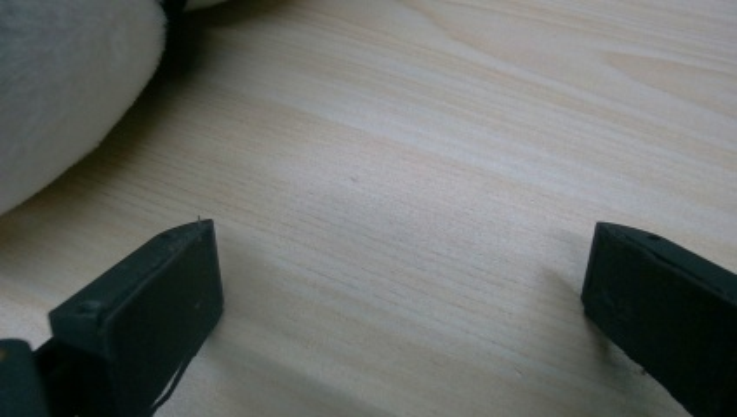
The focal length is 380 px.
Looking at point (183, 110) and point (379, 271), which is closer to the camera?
point (379, 271)

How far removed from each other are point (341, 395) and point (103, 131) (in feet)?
0.320

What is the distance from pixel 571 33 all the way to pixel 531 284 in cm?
10.4

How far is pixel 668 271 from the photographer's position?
0.210 ft

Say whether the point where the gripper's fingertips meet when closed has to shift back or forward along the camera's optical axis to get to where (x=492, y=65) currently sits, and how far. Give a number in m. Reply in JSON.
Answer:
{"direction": "forward", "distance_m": 0.023}

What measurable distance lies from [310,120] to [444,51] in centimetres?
5.7

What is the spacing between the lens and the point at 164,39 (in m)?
0.116

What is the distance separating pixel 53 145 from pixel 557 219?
134 mm

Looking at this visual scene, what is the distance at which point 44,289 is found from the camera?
3.85 inches

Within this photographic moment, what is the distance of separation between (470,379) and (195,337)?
2.42 inches

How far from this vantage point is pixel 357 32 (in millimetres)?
143

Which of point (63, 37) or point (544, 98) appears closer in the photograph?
point (63, 37)

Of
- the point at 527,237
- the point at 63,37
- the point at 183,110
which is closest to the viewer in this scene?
the point at 63,37

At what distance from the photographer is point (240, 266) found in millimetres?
101

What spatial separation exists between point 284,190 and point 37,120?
5.9 cm

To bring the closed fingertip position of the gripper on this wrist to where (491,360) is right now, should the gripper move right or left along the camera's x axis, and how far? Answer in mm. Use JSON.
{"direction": "right", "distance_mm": 21}

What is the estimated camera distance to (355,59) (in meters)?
0.136

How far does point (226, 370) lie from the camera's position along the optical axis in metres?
0.089

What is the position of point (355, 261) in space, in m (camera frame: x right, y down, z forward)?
(-0.003, 0.014, 0.102)

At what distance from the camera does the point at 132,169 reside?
0.115 m

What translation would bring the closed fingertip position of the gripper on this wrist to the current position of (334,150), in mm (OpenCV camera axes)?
(-19, -25, 6)

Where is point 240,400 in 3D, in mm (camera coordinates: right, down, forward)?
(-29, 44, 87)

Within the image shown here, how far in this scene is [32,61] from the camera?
8.0 centimetres

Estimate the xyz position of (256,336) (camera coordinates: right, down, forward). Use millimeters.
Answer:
(-27, 32, 93)

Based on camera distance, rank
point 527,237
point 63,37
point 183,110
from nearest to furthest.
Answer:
point 63,37 → point 527,237 → point 183,110

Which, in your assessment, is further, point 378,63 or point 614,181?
point 378,63

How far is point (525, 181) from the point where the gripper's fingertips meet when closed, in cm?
4.1
